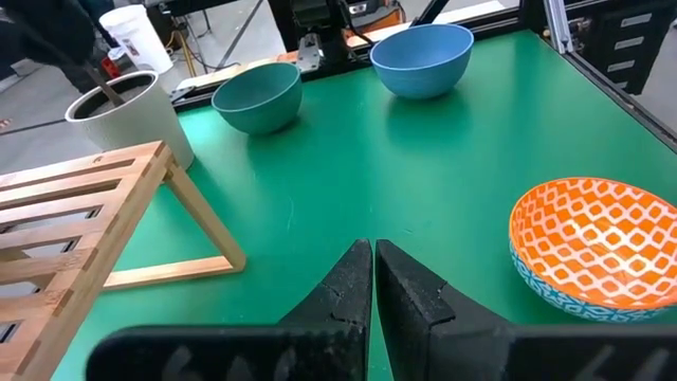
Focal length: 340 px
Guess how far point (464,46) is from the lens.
50.6 centimetres
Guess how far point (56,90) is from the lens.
381.2 centimetres
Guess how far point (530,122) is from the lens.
43.7 centimetres
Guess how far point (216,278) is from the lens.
38.1 centimetres
